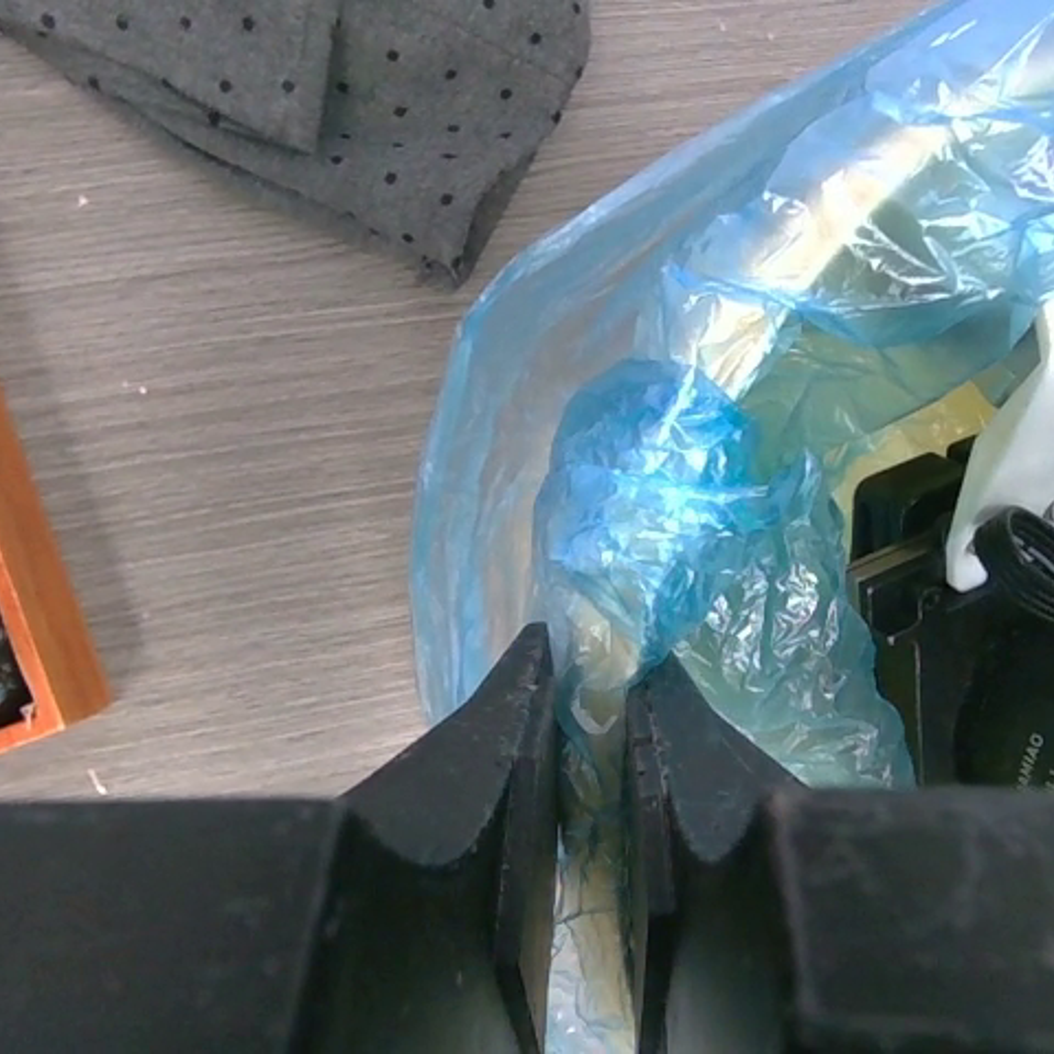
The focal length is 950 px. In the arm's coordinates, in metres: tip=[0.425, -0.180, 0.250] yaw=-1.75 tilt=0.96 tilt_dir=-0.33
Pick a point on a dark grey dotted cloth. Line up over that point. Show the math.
Dark grey dotted cloth: at (369, 104)
Where the gripper would land: (590, 646)
Error right in the image ≈ -0.045 m
Error up in the image ≈ 0.186 m
Image right, in the arm's axes = (cos(yaw), sin(yaw)) = (cos(-1.75), sin(-1.75)) = (-0.178, -0.984)
Image up, in the arm's axes = (-sin(yaw), cos(yaw)) = (0.984, -0.178)
Move = error right × image right + error up × image up = -0.045 × (-0.178, -0.984) + 0.186 × (0.984, -0.178) = (0.191, 0.011) m
New position = tip + move = (0.425, -0.180) + (0.191, 0.011) = (0.616, -0.169) m
Length of the move = √(0.191² + 0.011²) = 0.191 m
Already lined up (within 0.02 m)? 0.191 ≥ 0.02, so no
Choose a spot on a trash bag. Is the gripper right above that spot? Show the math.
Trash bag: at (745, 339)
Where the gripper would land: (590, 646)
Error right in the image ≈ 0.015 m
Error up in the image ≈ 0.041 m
Image right, in the arm's axes = (cos(yaw), sin(yaw)) = (cos(-1.75), sin(-1.75)) = (-0.178, -0.984)
Image up, in the arm's axes = (-sin(yaw), cos(yaw)) = (0.984, -0.178)
Move = error right × image right + error up × image up = 0.015 × (-0.178, -0.984) + 0.041 × (0.984, -0.178) = (0.038, -0.022) m
New position = tip + move = (0.425, -0.180) + (0.038, -0.022) = (0.463, -0.202) m
Length of the move = √(0.038² + (-0.022)²) = 0.044 m
Lined up (within 0.02 m)? 0.044 ≥ 0.02, so no
